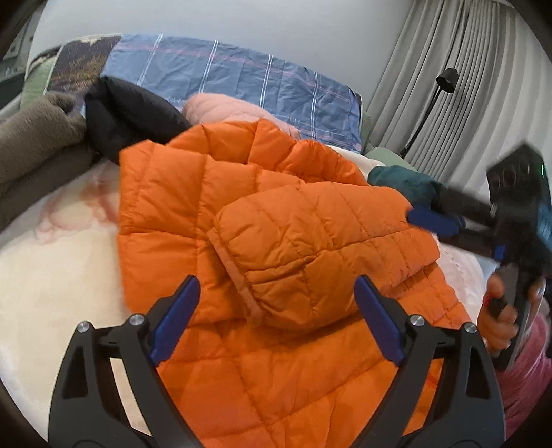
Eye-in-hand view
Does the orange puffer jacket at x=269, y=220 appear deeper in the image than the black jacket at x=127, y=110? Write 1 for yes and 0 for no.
0

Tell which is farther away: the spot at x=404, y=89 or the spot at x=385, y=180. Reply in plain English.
The spot at x=404, y=89 is the farther one.

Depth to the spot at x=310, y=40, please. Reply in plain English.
Depth: 38.8 inches.

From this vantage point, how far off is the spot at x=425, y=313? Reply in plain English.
7.3 inches or so.

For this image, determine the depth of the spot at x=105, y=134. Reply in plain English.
It's about 7.6 inches away.

